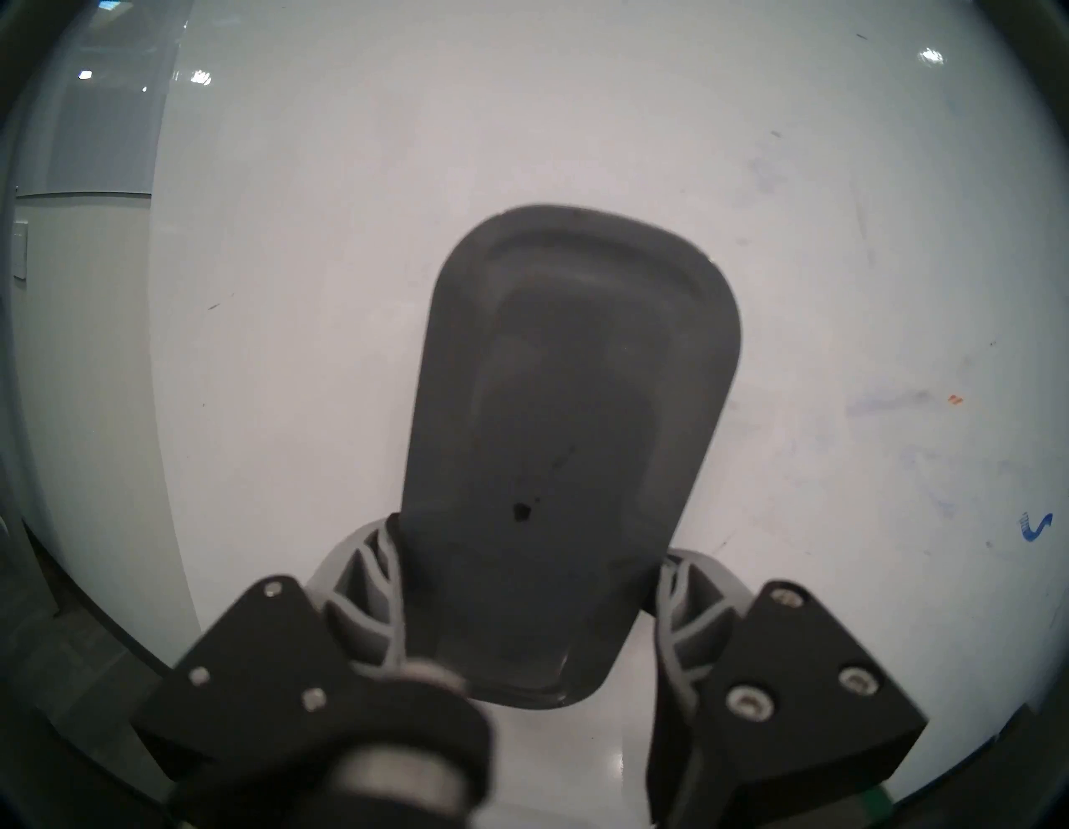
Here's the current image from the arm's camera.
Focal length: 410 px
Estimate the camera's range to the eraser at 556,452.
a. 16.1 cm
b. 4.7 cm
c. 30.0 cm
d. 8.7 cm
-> d
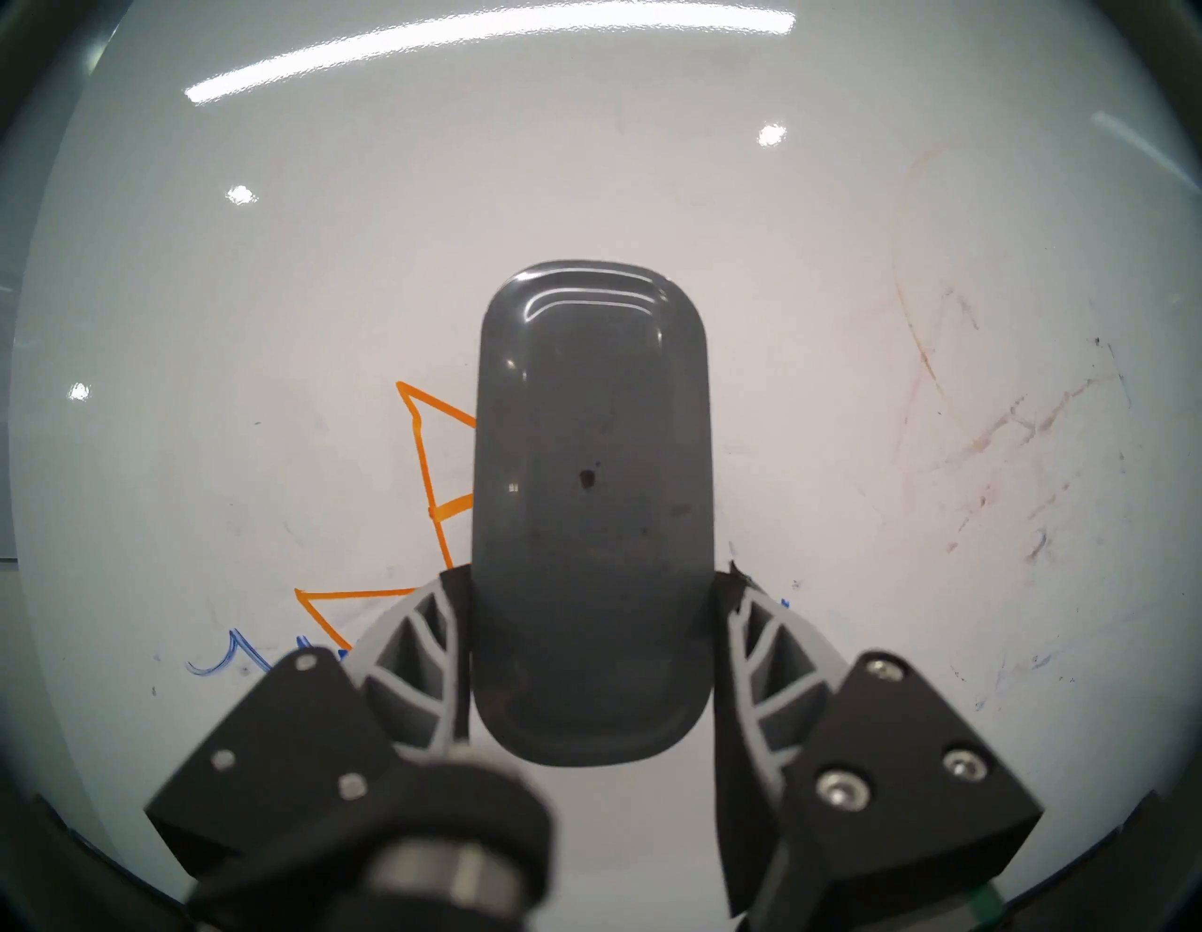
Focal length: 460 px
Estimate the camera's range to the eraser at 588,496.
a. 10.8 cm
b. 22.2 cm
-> a
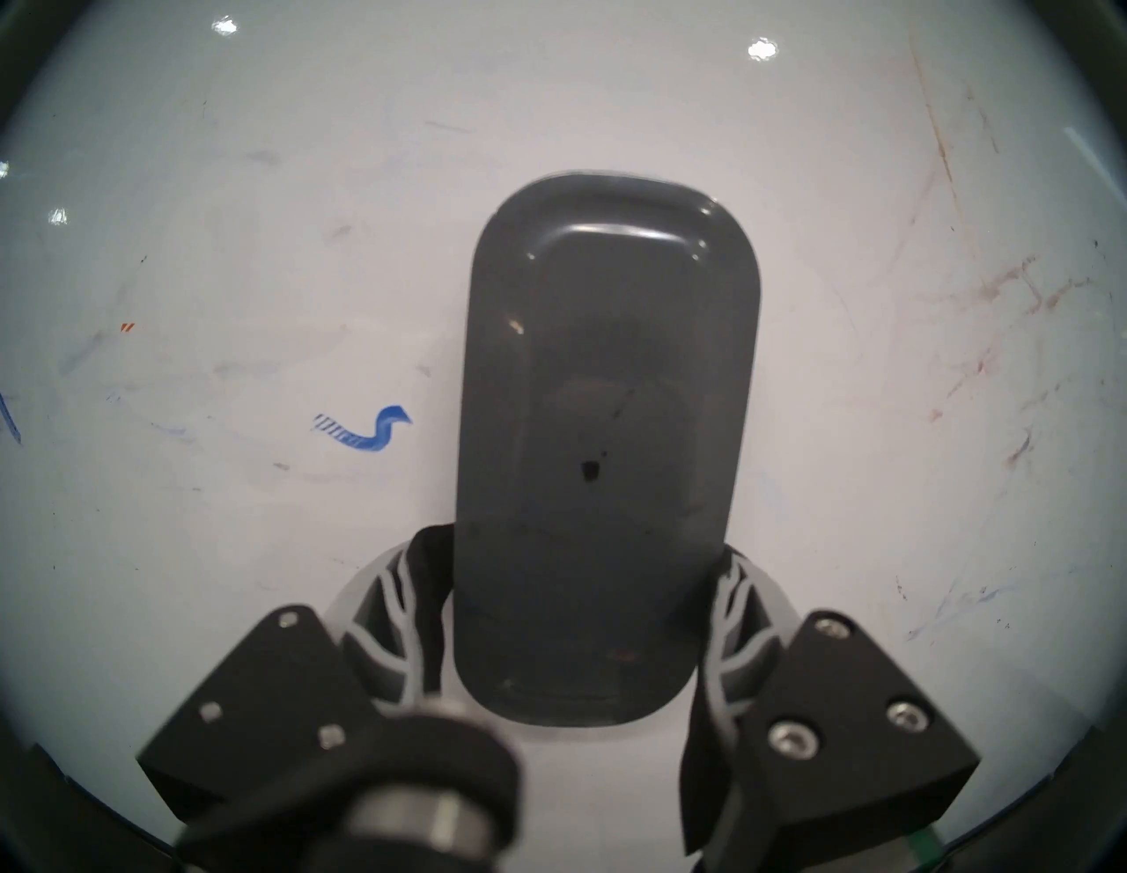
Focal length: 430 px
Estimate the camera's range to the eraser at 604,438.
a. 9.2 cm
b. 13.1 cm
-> a
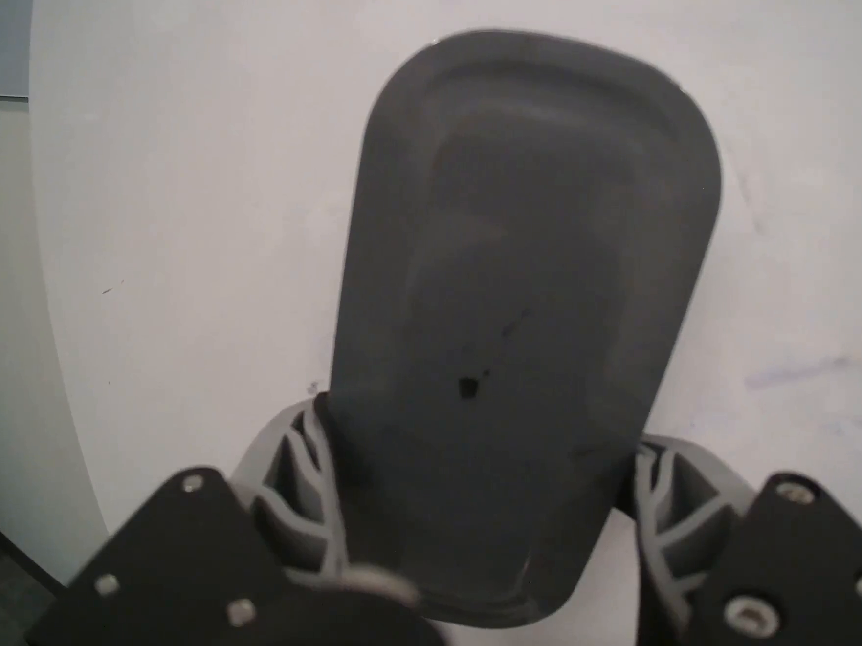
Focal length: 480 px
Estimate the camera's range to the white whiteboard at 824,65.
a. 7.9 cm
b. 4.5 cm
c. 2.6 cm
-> a
